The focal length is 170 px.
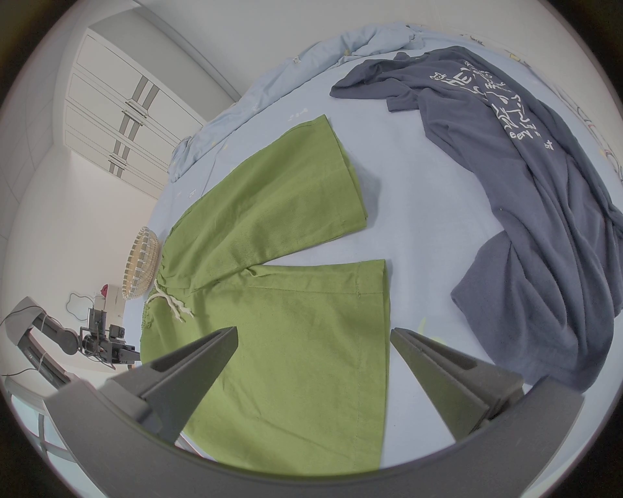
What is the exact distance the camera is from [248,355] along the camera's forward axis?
0.517 feet

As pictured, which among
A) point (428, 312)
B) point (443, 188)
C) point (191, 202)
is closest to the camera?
point (428, 312)

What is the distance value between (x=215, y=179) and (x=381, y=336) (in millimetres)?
488

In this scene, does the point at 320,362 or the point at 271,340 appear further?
the point at 271,340

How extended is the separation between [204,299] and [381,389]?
24.2cm

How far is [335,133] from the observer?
0.229 meters

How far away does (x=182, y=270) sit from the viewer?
26.0 cm

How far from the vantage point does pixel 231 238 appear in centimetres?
19.2

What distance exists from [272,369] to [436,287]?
0.164 m

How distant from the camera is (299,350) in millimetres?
136

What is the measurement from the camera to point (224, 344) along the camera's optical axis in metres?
0.073

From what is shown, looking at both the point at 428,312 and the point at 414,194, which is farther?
the point at 414,194

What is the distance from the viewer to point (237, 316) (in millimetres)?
180

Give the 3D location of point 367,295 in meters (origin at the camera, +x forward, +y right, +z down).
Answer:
(0.123, 0.043, 0.036)

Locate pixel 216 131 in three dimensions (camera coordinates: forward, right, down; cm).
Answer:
(56.2, -39.9, -49.3)

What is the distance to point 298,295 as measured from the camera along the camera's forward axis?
15.4 cm

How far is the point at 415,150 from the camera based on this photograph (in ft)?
0.513

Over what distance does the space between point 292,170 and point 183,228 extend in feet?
0.839

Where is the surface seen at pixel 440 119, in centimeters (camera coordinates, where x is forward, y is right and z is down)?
(13.9, 15.5, -15.6)

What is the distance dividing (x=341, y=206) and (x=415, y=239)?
7.1 cm

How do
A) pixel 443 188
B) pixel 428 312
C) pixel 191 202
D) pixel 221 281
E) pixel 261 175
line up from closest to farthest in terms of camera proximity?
pixel 428 312 < pixel 443 188 < pixel 221 281 < pixel 261 175 < pixel 191 202

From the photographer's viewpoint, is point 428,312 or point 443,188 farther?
point 443,188

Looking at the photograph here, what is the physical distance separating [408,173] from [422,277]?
10.7 centimetres
